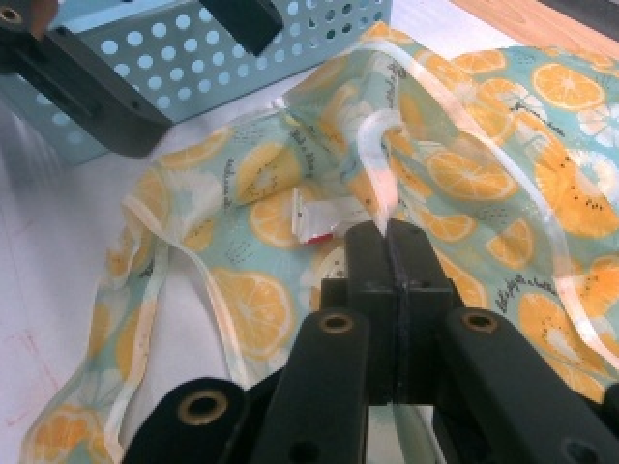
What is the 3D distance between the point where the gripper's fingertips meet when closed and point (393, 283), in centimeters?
2.8

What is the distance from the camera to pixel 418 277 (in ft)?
0.273

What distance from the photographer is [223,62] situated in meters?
0.293

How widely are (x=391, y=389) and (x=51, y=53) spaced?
13.4 centimetres

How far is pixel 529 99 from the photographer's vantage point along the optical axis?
0.902 feet

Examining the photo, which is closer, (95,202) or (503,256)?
(503,256)

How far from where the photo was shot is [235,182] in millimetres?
239

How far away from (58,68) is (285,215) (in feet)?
0.460

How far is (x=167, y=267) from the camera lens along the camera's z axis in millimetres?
241

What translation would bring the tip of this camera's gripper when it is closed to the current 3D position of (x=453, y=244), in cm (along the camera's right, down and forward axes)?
(5.5, 0.0, 9.7)

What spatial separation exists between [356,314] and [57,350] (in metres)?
0.205

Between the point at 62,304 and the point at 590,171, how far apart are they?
1.038 feet

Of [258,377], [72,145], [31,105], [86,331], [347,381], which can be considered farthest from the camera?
[72,145]

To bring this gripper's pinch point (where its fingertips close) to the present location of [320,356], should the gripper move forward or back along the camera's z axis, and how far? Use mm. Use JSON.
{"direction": "back", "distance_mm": 48}

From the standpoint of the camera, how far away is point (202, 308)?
0.738 feet

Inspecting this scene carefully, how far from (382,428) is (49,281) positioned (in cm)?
19.7

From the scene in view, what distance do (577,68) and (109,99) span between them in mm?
316

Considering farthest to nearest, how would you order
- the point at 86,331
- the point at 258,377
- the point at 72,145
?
the point at 72,145
the point at 86,331
the point at 258,377

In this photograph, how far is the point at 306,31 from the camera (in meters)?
0.308

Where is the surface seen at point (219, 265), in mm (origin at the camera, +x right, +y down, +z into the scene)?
(-49, 19, 237)

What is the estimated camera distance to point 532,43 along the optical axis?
1.191 feet

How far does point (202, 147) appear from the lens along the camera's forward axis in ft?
0.784

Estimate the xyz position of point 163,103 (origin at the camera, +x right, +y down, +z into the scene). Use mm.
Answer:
(-98, -87, 293)

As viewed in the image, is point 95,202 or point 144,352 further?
point 95,202

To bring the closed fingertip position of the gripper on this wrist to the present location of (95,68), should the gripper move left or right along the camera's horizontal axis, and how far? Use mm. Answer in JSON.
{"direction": "left", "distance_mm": 83}

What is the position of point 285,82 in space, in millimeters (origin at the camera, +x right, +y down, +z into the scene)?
(-18, -117, 330)

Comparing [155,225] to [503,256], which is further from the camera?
[155,225]
